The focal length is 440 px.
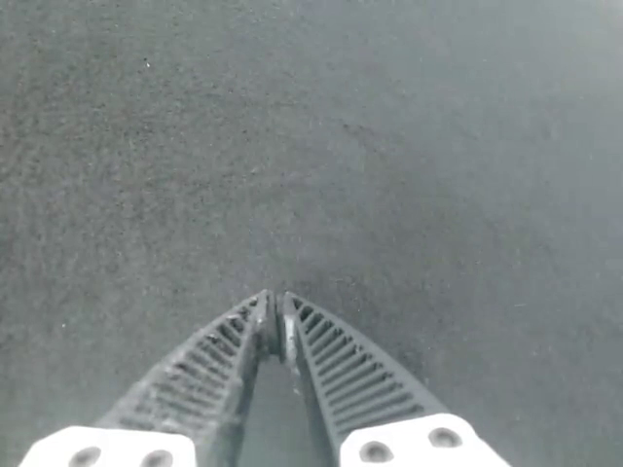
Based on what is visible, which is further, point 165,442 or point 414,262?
point 414,262

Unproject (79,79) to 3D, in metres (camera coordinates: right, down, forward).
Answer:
(-0.093, -0.061, 0.182)

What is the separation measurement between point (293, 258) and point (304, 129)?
6.2 cm

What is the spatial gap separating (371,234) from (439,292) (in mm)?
38

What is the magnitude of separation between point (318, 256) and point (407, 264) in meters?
0.039

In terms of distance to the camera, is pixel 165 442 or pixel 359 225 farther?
pixel 359 225

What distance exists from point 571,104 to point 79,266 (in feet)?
0.864

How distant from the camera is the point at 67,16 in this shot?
0.627 feet

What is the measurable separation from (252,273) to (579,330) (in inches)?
5.84

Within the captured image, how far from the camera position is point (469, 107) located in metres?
0.231

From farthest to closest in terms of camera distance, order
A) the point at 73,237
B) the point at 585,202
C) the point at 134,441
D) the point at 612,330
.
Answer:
the point at 585,202 → the point at 612,330 → the point at 73,237 → the point at 134,441

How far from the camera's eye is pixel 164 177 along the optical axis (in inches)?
6.92

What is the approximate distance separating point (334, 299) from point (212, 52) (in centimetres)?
12.5

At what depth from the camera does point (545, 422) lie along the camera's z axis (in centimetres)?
17.8

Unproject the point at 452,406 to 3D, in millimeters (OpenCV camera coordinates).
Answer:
(56, 69, 171)

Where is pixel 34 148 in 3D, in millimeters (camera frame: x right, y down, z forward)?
(-102, -30, 167)

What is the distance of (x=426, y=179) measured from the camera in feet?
0.681

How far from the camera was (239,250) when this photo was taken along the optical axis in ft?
0.566

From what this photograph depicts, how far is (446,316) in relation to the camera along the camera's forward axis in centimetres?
18.4

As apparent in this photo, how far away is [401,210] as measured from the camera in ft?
0.649

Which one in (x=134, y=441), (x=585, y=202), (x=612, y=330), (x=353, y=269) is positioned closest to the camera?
(x=134, y=441)

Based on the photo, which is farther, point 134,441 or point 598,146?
point 598,146

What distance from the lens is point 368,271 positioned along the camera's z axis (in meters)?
0.183
